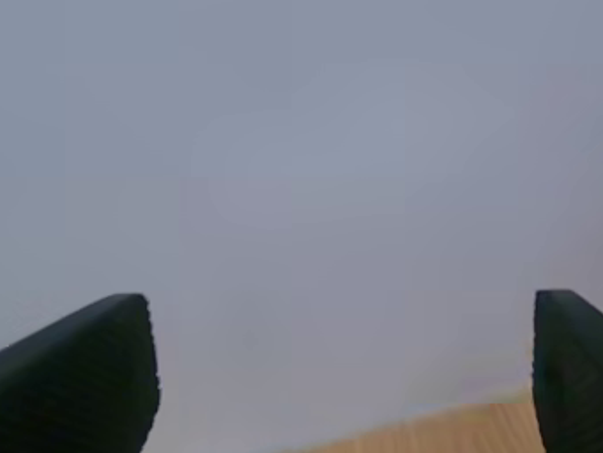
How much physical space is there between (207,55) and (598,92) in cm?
14.6

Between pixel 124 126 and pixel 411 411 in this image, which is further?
pixel 411 411

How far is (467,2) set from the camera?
8.70 inches

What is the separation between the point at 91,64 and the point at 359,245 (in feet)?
0.439

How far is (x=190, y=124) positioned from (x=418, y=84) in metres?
0.084

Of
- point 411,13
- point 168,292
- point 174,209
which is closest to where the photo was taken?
point 411,13

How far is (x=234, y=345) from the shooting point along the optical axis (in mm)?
359

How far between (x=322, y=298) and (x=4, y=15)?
181 millimetres

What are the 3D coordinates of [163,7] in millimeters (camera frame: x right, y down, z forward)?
(-44, -70, 223)

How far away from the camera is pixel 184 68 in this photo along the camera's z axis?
0.788 feet

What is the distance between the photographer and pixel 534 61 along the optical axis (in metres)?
0.238

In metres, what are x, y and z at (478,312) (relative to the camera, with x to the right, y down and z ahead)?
(0.090, 0.044, 0.348)

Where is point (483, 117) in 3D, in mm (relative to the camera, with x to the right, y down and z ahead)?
(70, -42, 257)

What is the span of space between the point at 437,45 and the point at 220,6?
0.245 ft

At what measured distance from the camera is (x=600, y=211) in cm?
29.7

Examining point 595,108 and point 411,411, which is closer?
point 595,108

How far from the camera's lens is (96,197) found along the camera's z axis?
0.284m

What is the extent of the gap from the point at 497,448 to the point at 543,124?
223mm

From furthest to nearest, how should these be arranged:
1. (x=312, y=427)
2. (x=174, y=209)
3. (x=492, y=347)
(x=312, y=427), (x=492, y=347), (x=174, y=209)

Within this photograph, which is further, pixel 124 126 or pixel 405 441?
pixel 405 441

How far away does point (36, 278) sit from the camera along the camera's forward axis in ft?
1.042

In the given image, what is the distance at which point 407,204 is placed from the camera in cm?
29.1

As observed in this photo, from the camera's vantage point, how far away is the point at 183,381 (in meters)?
0.380
